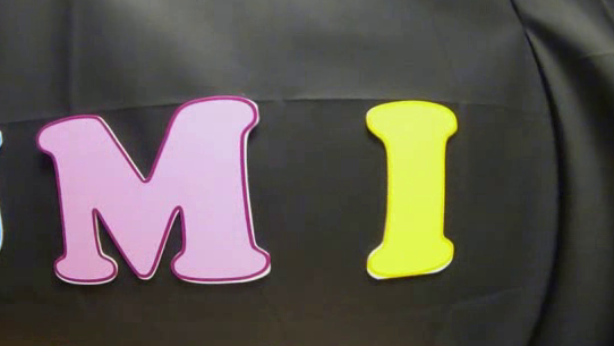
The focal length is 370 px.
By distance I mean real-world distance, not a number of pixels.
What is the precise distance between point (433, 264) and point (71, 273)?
615 millimetres

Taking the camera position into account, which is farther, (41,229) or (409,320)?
(409,320)

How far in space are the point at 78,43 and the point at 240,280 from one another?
528 mm

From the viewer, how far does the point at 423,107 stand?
577mm

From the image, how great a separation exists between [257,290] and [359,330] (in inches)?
7.95

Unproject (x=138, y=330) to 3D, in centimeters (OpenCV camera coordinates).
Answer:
(-27.0, 31.3, 52.3)

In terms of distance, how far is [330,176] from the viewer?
1.805ft

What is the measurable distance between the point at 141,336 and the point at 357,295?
381 millimetres

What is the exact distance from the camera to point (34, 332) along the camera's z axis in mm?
507

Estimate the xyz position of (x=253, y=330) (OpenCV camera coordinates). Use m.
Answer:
(-0.071, 0.293, 0.547)

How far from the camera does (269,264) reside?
0.537 meters

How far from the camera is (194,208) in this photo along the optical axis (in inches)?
20.22

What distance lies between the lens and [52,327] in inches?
19.83

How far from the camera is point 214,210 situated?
519 mm

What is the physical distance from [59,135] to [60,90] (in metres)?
0.092

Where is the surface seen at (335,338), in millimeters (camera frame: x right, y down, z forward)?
(72, 310, 569)

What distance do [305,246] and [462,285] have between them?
0.319 metres

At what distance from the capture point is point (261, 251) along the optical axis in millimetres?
534

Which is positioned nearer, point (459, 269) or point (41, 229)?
point (41, 229)

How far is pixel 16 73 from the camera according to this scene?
0.470 m
